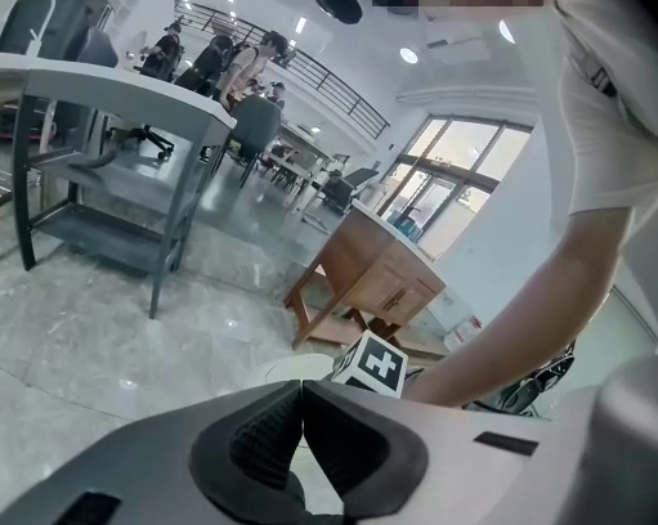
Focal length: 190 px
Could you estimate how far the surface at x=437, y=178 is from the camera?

About 174.8 inches from the camera.

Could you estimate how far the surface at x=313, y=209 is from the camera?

About 129.8 inches from the camera.

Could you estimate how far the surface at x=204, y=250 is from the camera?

About 34.5 inches from the camera.

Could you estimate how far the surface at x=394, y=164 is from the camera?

About 220.2 inches from the camera.

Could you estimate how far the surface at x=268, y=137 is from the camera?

About 59.4 inches from the camera.

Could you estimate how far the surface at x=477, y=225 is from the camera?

About 120.8 inches from the camera.

